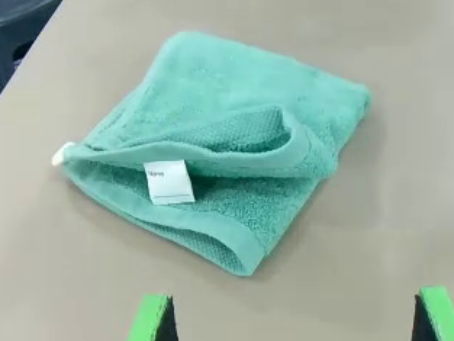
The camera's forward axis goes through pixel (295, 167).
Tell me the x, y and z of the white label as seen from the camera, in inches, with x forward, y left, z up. (13.6, 3.3, -0.3)
